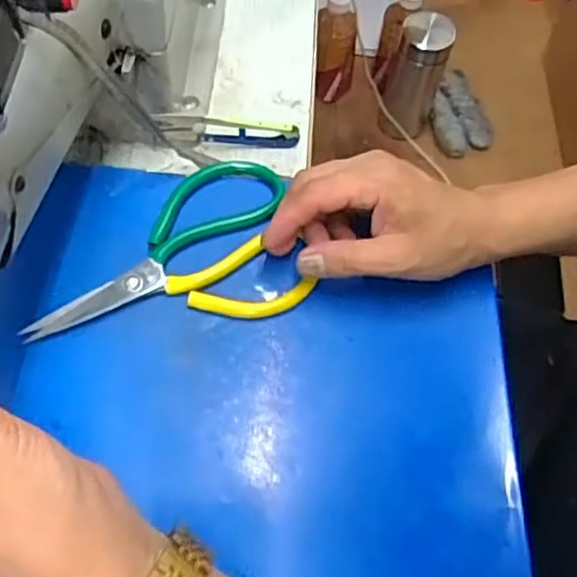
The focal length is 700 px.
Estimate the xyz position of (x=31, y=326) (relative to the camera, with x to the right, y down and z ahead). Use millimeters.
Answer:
(-162, 21, 445)

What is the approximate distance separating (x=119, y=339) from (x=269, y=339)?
0.096 meters

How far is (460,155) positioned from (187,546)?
2.812 feet

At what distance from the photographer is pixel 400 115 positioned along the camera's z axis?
999 mm

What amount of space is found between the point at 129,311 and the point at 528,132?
2.657 feet

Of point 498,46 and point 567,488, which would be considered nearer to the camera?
point 567,488

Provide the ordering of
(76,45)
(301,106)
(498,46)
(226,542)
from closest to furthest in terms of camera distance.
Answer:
(76,45) < (226,542) < (301,106) < (498,46)

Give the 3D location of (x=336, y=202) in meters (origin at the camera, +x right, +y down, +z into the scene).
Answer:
(0.028, -0.054, 0.424)

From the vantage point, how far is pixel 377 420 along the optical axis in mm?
457

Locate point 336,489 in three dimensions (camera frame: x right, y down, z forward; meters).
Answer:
(0.027, 0.114, 0.441)

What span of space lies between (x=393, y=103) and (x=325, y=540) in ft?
2.277

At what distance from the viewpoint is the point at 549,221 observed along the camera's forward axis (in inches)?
17.49

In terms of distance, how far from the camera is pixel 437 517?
1.441 feet

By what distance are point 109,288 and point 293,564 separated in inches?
7.67

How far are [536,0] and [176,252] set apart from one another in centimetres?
104.0

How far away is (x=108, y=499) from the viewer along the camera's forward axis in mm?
296

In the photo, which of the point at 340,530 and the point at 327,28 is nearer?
the point at 340,530

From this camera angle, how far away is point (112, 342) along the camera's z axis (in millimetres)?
454

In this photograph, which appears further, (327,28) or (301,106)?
(327,28)

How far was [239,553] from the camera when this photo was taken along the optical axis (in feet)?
1.378

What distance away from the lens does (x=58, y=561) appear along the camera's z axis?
10.81 inches

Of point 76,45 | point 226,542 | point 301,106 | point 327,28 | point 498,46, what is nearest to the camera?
point 76,45

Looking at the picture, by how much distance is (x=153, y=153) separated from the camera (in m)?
0.538
